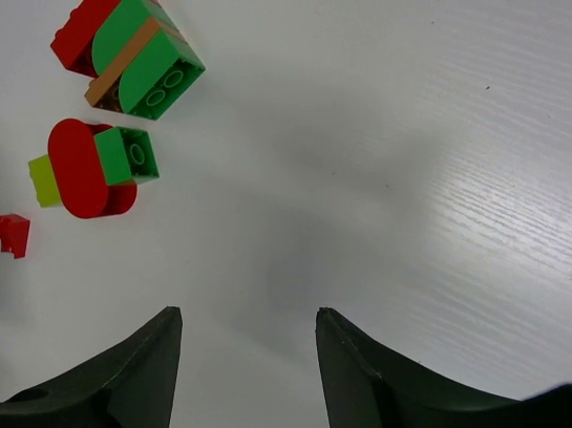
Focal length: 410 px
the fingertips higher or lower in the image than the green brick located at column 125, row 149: lower
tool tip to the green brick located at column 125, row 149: 14.8 cm
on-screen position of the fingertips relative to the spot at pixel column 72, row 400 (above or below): above
